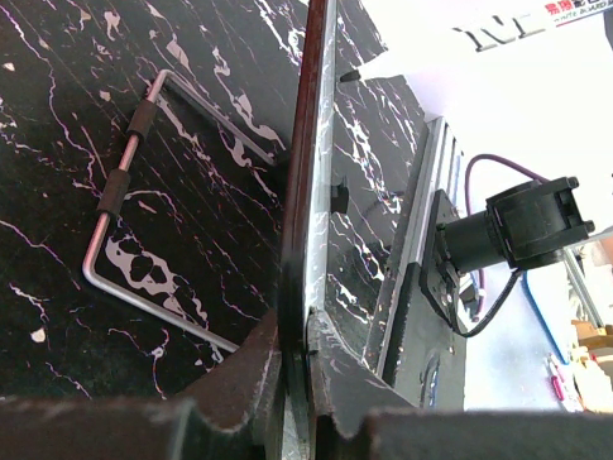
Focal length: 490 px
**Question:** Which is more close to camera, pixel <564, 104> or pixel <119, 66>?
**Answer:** pixel <119, 66>

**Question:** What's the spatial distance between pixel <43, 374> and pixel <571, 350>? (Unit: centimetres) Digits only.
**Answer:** 108.8

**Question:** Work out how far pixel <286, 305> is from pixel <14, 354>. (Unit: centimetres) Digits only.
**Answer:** 13.2

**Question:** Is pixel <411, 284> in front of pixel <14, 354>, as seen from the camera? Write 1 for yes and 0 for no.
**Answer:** 0

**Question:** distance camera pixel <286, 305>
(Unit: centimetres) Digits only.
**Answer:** 11.7

